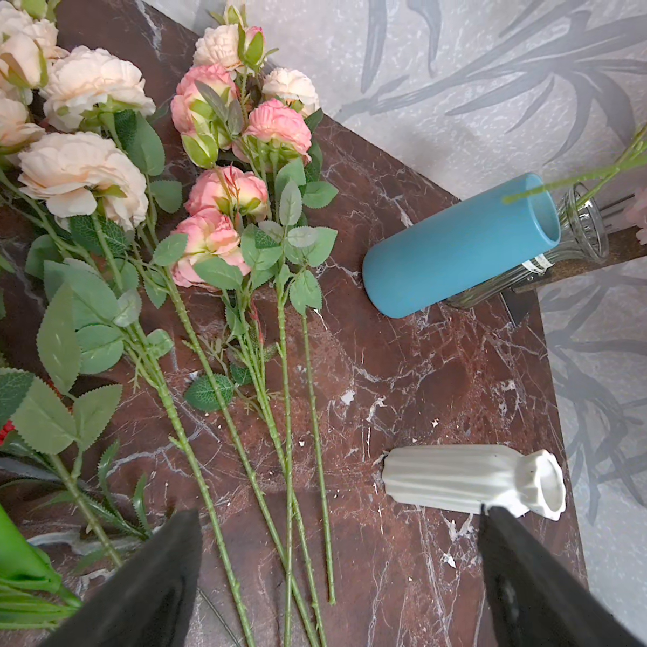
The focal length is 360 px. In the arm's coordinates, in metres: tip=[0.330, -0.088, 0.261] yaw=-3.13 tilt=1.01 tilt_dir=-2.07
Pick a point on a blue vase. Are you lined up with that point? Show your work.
Blue vase: pixel (481, 236)
Where the gripper would land if lowered vertically: (145, 489)
Error right in the image ~ 0.231 m
Error up in the image ~ 0.213 m
Image right, in the arm's axes = (cos(yaw), sin(yaw)) = (cos(-3.13), sin(-3.13)) = (-1.000, -0.012)
Image up, in the arm's axes = (-sin(yaw), cos(yaw)) = (0.012, -1.000)
Move = error right * image right + error up * image up = 0.231 * (-1.000, -0.012) + 0.213 * (0.012, -1.000) = (-0.228, -0.216) m
New position = tip + move = (0.330, -0.088) + (-0.228, -0.216) = (0.102, -0.304) m
Length of the move = sqrt((-0.228)**2 + (-0.216)**2) = 0.314 m
Lined up (within 0.02 m)? 0.314 >= 0.02, so no
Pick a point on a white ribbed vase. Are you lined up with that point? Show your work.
White ribbed vase: pixel (449, 477)
Where the gripper would land if lowered vertically: (145, 489)
Error right in the image ~ 0.255 m
Error up in the image ~ 0.006 m
Image right, in the arm's axes = (cos(yaw), sin(yaw)) = (cos(-3.13), sin(-3.13)) = (-1.000, -0.012)
Image up, in the arm's axes = (-sin(yaw), cos(yaw)) = (0.012, -1.000)
Move = error right * image right + error up * image up = 0.255 * (-1.000, -0.012) + 0.006 * (0.012, -1.000) = (-0.255, -0.009) m
New position = tip + move = (0.330, -0.088) + (-0.255, -0.009) = (0.075, -0.097) m
Length of the move = sqrt((-0.255)**2 + (-0.009)**2) = 0.255 m
Lined up (within 0.02 m)? 0.255 >= 0.02, so no
